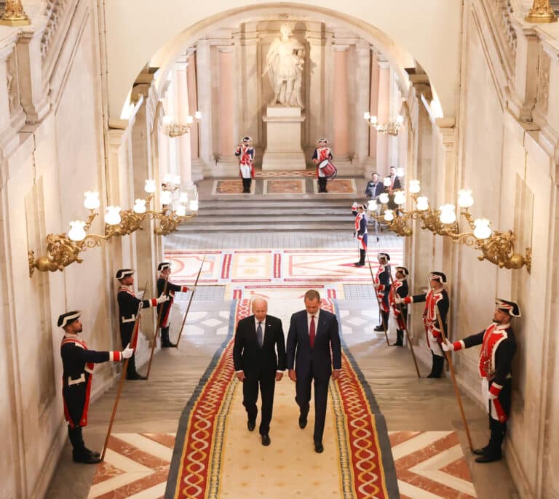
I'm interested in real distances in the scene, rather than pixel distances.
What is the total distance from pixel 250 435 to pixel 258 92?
57.9ft

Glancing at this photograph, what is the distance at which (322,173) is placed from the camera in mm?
22141

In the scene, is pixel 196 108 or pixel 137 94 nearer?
pixel 137 94

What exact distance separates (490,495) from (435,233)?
4.04m

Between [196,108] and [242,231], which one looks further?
[196,108]

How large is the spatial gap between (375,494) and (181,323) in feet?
26.8

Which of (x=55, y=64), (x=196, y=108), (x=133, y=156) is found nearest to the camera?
(x=55, y=64)

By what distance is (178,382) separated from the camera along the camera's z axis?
11.0 meters

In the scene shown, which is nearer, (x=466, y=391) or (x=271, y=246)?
(x=466, y=391)

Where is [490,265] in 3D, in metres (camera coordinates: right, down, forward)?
(2.10, 0.16, 9.30)

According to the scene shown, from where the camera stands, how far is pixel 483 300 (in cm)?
963

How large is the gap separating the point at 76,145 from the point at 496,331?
15.2 ft

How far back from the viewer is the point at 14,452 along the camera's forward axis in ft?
22.7

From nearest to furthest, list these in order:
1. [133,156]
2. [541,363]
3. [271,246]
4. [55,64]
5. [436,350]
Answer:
[541,363] → [55,64] → [436,350] → [133,156] → [271,246]

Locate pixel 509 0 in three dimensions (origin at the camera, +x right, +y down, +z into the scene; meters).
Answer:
(2.18, -2.36, 8.88)

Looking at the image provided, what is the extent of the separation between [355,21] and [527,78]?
15.6 ft

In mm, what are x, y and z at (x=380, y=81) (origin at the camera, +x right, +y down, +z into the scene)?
(2470, -4111, 22953)

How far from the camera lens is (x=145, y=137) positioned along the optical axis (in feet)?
43.1

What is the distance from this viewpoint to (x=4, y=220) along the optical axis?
6.68 meters

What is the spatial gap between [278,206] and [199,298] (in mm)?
5858

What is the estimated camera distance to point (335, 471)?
770 centimetres

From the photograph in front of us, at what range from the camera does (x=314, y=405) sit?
8.53m

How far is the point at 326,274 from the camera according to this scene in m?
17.6
